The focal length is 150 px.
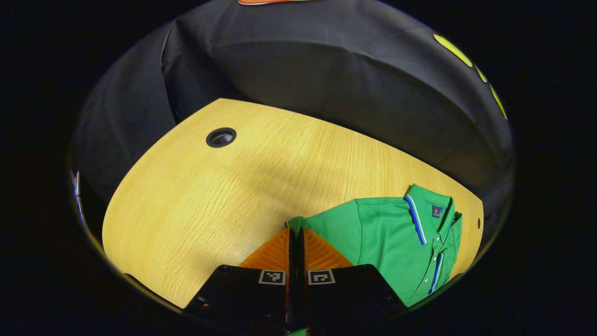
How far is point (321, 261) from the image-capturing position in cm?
8.4

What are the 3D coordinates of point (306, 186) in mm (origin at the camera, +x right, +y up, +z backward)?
(11, -20, -170)

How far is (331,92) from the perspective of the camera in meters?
0.23

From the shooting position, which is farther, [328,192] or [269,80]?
[269,80]

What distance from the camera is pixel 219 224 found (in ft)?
0.42

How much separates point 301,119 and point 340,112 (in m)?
0.08

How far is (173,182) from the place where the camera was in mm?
146

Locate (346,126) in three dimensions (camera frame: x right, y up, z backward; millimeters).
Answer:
(99, 102, -275)

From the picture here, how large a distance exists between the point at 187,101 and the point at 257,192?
1.503ft

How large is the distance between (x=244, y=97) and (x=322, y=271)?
374 millimetres

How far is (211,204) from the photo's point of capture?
14.0cm

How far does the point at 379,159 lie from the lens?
8.57 inches

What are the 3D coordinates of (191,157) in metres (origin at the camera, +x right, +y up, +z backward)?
(-0.153, 0.023, -0.176)

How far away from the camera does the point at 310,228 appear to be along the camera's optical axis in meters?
0.14

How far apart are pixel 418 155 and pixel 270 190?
319 millimetres

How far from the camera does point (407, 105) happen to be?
181mm

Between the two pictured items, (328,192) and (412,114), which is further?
(412,114)

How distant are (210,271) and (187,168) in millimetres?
148

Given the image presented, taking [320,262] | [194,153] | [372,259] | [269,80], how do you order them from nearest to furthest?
[320,262] → [372,259] → [194,153] → [269,80]

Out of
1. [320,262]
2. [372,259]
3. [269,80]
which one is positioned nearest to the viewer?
[320,262]

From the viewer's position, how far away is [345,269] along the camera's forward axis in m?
0.07

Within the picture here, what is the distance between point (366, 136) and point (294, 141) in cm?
14.6

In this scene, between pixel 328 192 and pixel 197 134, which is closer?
pixel 328 192
